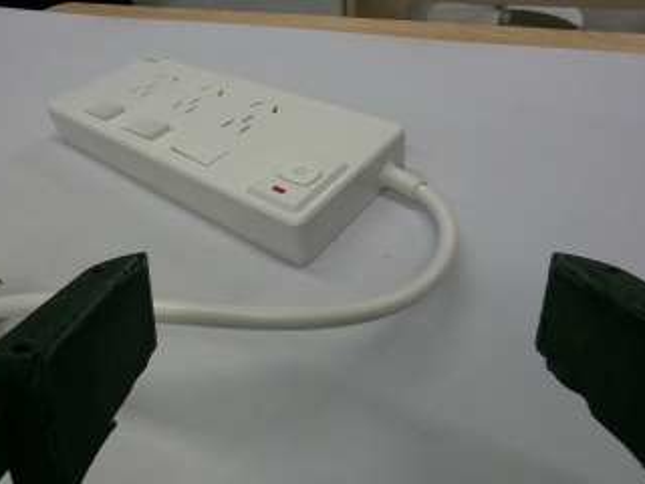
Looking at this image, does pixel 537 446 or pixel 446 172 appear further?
pixel 446 172

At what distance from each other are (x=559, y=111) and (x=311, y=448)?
0.24 meters

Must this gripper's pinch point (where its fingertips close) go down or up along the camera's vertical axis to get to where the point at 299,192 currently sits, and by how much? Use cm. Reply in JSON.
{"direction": "up", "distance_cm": 2.7}

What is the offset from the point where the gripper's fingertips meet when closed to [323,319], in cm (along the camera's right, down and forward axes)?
(-0.4, 1.7, 1.8)

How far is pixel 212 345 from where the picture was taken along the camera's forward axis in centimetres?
16.3

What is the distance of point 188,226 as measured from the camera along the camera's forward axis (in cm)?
21.4

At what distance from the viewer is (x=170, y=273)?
19.2 centimetres

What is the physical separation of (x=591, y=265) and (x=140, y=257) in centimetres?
8.8

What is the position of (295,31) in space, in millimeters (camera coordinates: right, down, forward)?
(-25, -190, 393)

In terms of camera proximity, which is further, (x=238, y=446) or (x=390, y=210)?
(x=390, y=210)

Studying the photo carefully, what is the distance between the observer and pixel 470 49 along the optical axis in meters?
0.33

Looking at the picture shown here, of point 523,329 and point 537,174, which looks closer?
point 523,329

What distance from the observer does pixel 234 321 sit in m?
0.13

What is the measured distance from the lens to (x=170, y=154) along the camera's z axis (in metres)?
0.22

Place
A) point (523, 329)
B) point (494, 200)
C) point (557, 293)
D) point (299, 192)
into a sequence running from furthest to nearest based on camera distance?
point (494, 200) > point (299, 192) > point (523, 329) > point (557, 293)

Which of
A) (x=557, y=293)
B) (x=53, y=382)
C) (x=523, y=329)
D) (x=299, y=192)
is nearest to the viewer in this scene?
(x=53, y=382)

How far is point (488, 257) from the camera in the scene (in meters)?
0.18

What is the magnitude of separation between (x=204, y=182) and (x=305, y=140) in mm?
54

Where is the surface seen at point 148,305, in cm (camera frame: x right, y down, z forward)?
(-3.6, 1.3, 8.8)

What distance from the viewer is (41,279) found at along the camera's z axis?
0.640 ft

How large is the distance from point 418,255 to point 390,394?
66 mm

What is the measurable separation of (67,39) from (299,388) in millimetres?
459

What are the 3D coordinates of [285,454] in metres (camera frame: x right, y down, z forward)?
(-0.012, 0.065, 0.134)

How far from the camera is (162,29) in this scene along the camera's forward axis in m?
0.43

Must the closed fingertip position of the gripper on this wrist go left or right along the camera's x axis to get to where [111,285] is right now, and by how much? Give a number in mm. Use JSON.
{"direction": "left", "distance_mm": 42}

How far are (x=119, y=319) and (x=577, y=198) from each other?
204 millimetres

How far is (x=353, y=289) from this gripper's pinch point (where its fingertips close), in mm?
67
